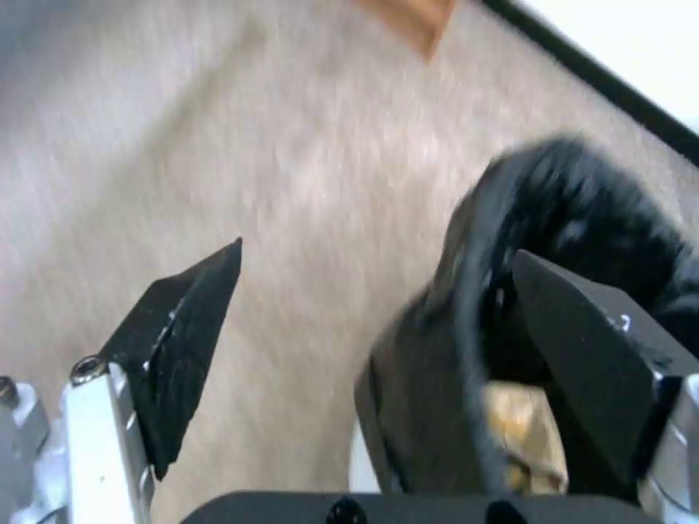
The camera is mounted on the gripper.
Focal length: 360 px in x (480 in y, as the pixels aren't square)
- the surface at [312, 282] depth (from camera): 45.9 centimetres
- distance from the surface at [277, 164] to the surface at [296, 426]: 27.4 centimetres
- direct distance the surface at [293, 186]–the surface at [312, 282]: 11.5 centimetres
- nearer item, the surface at [368, 103] vs the surface at [333, 270]: the surface at [333, 270]
- the surface at [87, 301] z-depth: 36.6 centimetres
- the surface at [293, 186] or the surface at [296, 426] nearer camera: the surface at [296, 426]
- sensor-to-surface at [277, 164] distance: 51.3 centimetres
